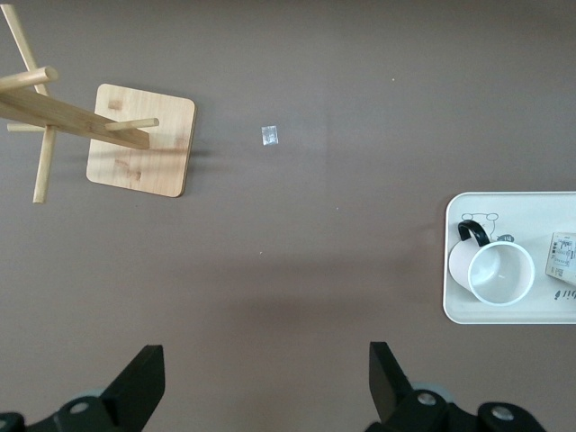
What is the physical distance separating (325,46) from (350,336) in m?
0.48

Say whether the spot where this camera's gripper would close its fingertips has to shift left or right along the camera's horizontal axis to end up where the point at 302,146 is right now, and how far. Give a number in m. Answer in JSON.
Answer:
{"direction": "right", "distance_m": 0.030}

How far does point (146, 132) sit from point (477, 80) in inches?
21.02

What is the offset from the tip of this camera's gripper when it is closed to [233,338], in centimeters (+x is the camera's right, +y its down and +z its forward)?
(-8.8, 14.2, 43.3)

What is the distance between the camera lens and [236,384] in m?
0.60

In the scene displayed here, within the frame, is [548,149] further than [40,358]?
No

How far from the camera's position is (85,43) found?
1.838ft

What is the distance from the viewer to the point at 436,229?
0.57 metres

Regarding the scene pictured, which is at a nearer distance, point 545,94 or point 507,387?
point 545,94

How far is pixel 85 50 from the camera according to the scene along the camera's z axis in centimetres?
56.1

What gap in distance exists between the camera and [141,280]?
1.943 feet

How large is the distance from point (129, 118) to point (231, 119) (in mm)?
166

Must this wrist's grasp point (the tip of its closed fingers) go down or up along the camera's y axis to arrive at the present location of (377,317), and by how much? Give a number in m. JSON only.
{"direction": "down", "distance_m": 0.102}

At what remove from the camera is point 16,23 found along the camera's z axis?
0.32 metres

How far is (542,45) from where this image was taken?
541mm

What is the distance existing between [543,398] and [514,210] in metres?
0.33

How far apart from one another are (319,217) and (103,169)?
364mm

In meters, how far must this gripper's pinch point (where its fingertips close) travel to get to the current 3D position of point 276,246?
0.42

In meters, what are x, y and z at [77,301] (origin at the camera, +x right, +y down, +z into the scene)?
(-0.369, 0.142, 0.599)

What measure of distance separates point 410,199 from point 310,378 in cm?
34.8

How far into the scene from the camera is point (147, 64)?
561mm

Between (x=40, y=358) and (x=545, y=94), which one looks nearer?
(x=545, y=94)

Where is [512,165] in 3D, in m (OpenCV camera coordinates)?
(0.359, -0.089, 0.559)

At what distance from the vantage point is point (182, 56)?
0.56 m

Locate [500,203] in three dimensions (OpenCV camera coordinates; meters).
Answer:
(0.343, -0.026, 0.565)
